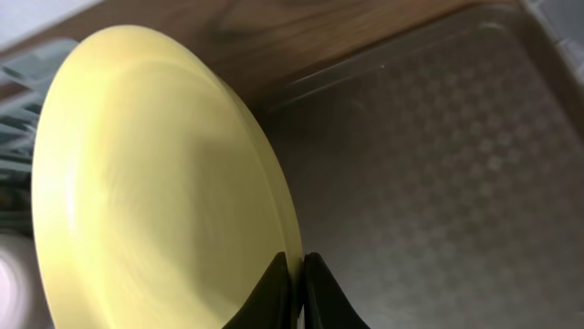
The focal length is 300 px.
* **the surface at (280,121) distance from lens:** 29.6 cm
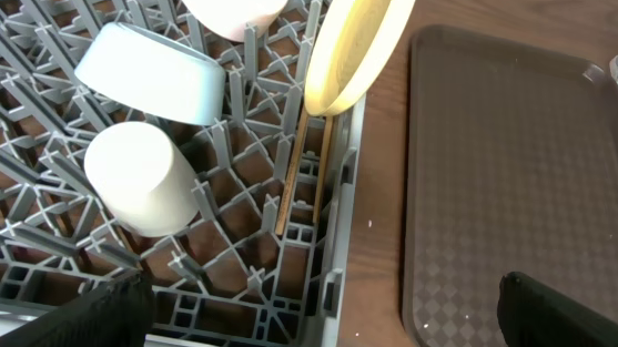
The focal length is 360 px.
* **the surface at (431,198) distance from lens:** 38.7 cm
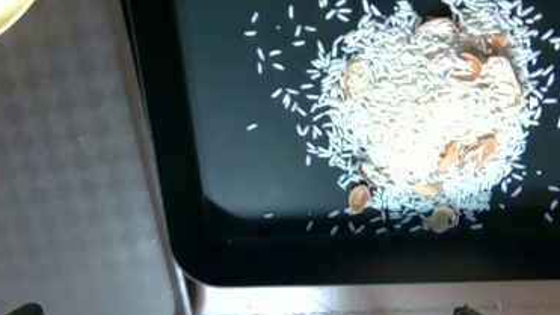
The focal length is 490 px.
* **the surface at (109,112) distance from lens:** 27.8 cm
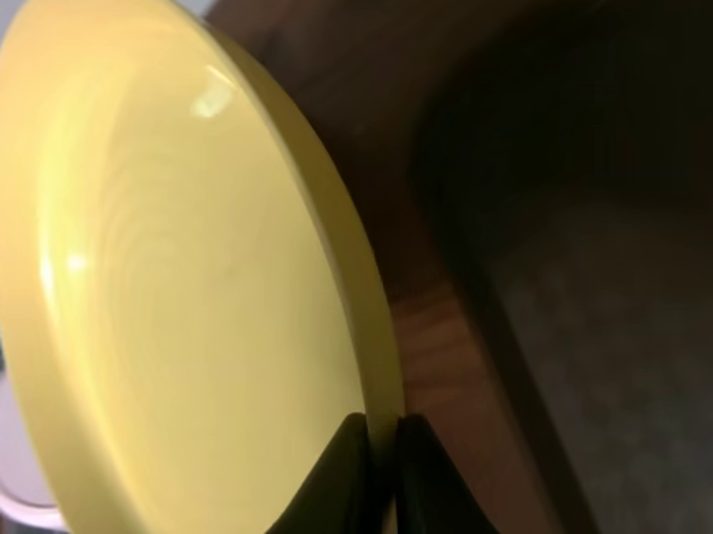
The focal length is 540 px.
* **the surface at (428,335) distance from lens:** 28.9 cm
